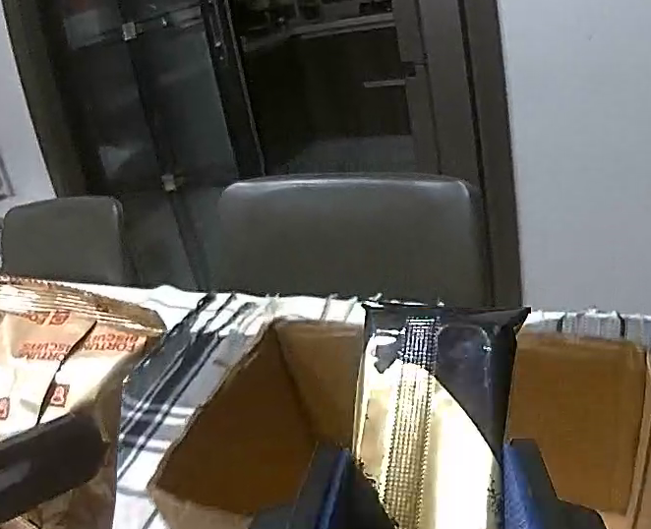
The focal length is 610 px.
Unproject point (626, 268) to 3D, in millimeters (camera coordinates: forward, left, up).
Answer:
(1301, -704, -6)

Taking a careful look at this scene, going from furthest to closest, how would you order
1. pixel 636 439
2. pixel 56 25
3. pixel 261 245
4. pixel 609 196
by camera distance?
pixel 56 25 > pixel 609 196 > pixel 261 245 > pixel 636 439

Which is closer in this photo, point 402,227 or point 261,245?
point 402,227

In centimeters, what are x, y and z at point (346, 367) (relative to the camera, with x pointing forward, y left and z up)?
(36.8, -1.2, -6.3)

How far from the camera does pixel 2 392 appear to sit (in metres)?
0.153

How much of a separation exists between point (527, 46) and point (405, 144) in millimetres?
2221

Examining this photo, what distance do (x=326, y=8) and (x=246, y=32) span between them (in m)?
0.559

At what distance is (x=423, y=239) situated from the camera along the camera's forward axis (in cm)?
66.8

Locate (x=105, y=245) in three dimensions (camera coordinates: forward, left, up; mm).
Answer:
(886, 338, 31)

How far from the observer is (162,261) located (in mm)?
2132

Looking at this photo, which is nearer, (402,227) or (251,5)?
(402,227)

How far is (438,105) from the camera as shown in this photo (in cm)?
153.2

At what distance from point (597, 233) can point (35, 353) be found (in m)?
1.339

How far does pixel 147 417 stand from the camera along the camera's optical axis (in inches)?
22.52

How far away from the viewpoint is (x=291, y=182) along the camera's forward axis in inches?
29.99

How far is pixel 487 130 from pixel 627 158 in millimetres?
319

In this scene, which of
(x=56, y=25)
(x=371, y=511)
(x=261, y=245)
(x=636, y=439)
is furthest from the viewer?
(x=56, y=25)

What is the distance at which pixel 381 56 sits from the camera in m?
3.298

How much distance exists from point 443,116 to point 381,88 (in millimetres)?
1980

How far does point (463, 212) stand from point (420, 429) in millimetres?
549

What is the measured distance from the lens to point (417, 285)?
673mm

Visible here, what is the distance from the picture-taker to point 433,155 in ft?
5.458

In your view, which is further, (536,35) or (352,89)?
(352,89)
